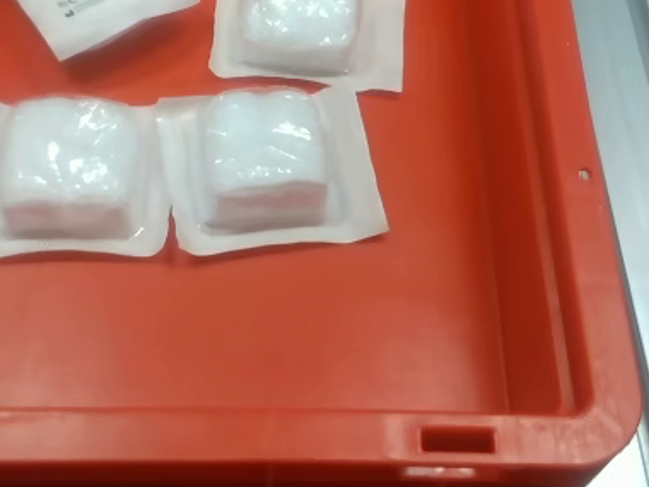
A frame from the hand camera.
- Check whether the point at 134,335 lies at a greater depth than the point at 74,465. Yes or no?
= Yes.
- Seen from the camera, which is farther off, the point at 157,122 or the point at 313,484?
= point at 157,122
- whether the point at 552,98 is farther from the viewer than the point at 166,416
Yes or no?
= Yes.
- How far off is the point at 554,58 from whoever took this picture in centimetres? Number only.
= 37.3
